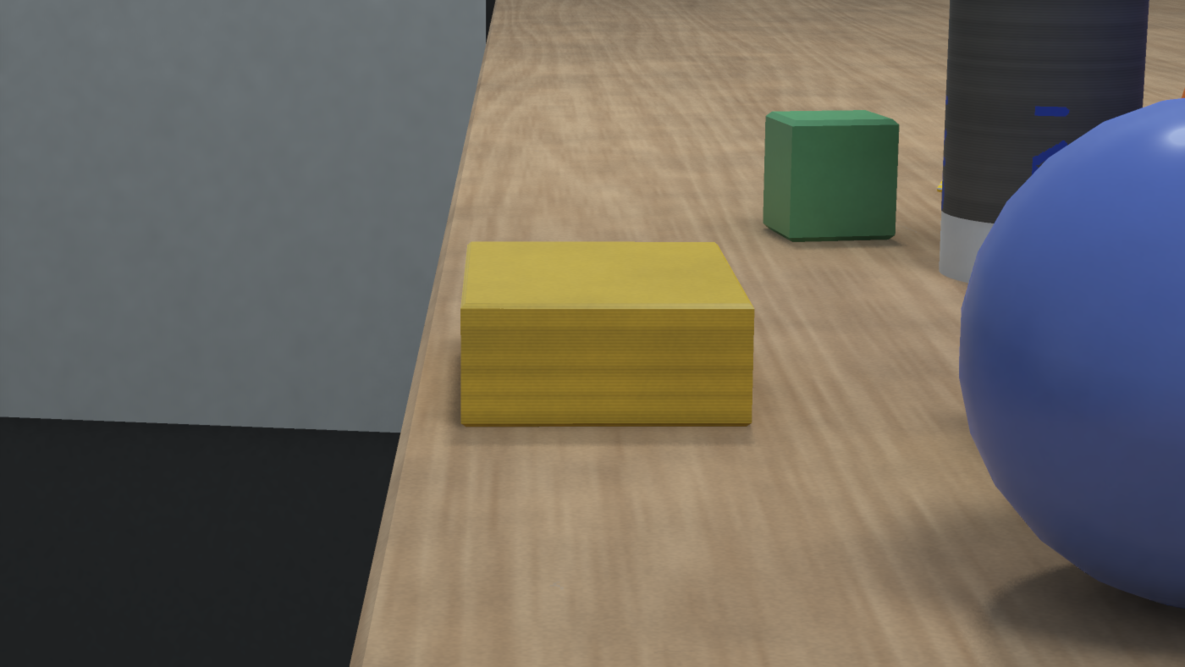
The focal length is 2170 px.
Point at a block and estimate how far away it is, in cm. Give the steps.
Location: (830, 175)
Edge pixels: (764, 174), (896, 177)
Size in pixels = sqrt((896 - 764)^2 + (177 - 174)^2) = 132 px
Physical size: about 3.6 cm
Distance = focal length * physical size / size in pixels = 2170 * 3.6 / 132 = 59.2 cm
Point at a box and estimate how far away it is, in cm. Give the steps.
Location: (604, 336)
Edge pixels: (460, 333), (753, 333)
Size in pixels = 753 - 460 = 293 px
Physical size: about 5.0 cm
Distance = focal length * physical size / size in pixels = 2170 * 5.0 / 293 = 37.0 cm
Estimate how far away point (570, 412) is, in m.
0.38
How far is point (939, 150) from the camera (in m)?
0.77
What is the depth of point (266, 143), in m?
3.47
